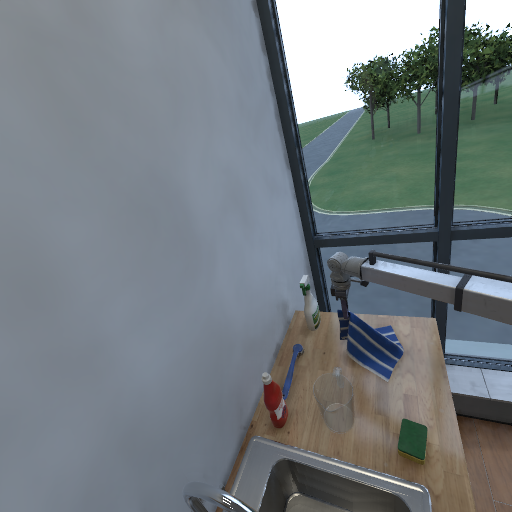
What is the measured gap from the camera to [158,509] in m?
0.582

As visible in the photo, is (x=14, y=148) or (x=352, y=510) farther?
(x=352, y=510)

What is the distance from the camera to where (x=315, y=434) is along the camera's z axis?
860 millimetres

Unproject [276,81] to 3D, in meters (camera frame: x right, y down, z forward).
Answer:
(0.095, -0.812, 1.251)

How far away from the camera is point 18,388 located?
37.7 cm

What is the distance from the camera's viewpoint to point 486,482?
1.320 metres

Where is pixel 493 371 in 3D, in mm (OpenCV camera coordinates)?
(1390, 676, 1574)

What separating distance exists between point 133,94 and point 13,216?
35.2cm

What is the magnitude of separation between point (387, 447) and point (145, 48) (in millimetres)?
1209

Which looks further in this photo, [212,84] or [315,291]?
[315,291]

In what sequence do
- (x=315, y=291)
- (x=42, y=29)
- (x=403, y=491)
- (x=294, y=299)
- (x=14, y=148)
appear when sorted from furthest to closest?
(x=315, y=291) > (x=294, y=299) > (x=403, y=491) > (x=42, y=29) > (x=14, y=148)

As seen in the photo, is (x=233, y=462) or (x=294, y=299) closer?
(x=233, y=462)

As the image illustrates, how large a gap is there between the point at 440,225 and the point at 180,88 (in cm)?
127.2

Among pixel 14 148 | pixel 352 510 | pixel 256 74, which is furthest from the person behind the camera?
pixel 256 74

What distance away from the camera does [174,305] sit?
648mm

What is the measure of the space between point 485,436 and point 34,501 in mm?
2026

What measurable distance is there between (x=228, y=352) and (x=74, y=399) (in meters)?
0.462

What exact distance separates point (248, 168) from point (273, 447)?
0.958 metres

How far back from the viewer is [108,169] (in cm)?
51.0

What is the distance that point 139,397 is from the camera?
0.551 meters

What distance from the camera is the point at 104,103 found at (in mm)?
508

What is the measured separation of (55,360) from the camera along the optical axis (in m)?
0.419

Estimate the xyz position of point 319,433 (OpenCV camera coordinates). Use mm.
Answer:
(203, 568, 860)
